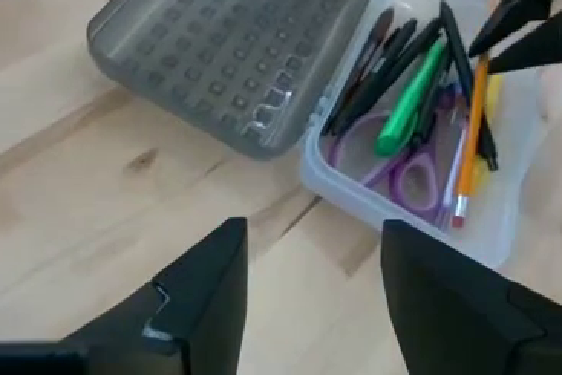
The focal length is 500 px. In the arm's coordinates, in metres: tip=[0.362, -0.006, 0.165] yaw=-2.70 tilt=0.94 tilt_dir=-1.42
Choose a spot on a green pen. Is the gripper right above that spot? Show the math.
Green pen: at (400, 126)
Going straight down, the gripper lands at: (171, 355)
Offset right in the picture: about 0.129 m
Offset up in the picture: about 0.142 m
Picture right, in the arm's axes = (cos(yaw), sin(yaw)) = (cos(-2.70), sin(-2.70)) = (-0.904, -0.427)
Picture up, in the arm's axes = (-sin(yaw), cos(yaw)) = (0.427, -0.904)
Move = offset right * picture right + offset up * picture up = 0.129 * (-0.904, -0.427) + 0.142 * (0.427, -0.904) = (-0.056, -0.183) m
New position = tip + move = (0.362, -0.006) + (-0.056, -0.183) = (0.306, -0.189) m
Length of the move = sqrt((-0.056)^2 + (-0.183)^2) = 0.191 m
Lined up (within 0.02 m)? 0.191 >= 0.02, so no
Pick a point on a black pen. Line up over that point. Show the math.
Black pen: at (486, 143)
Going straight down, the gripper lands at: (171, 355)
Offset right in the picture: about 0.200 m
Offset up in the picture: about 0.144 m
Picture right, in the arm's axes = (cos(yaw), sin(yaw)) = (cos(-2.70), sin(-2.70)) = (-0.904, -0.427)
Picture up, in the arm's axes = (-sin(yaw), cos(yaw)) = (0.427, -0.904)
Move = offset right * picture right + offset up * picture up = 0.200 * (-0.904, -0.427) + 0.144 * (0.427, -0.904) = (-0.119, -0.216) m
New position = tip + move = (0.362, -0.006) + (-0.119, -0.216) = (0.243, -0.222) m
Length of the move = sqrt((-0.119)^2 + (-0.216)^2) = 0.247 m
Lined up before the move (within 0.02 m)? 0.247 >= 0.02, so no
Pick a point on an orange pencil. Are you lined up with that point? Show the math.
Orange pencil: at (466, 185)
Going straight down, the gripper lands at: (171, 355)
Offset right in the picture: about 0.178 m
Offset up in the picture: about 0.110 m
Picture right, in the arm's axes = (cos(yaw), sin(yaw)) = (cos(-2.70), sin(-2.70)) = (-0.904, -0.427)
Picture up, in the arm's axes = (-sin(yaw), cos(yaw)) = (0.427, -0.904)
Move = offset right * picture right + offset up * picture up = 0.178 * (-0.904, -0.427) + 0.110 * (0.427, -0.904) = (-0.114, -0.175) m
New position = tip + move = (0.362, -0.006) + (-0.114, -0.175) = (0.248, -0.181) m
Length of the move = sqrt((-0.114)^2 + (-0.175)^2) = 0.209 m
Lined up (within 0.02 m)? 0.209 >= 0.02, so no
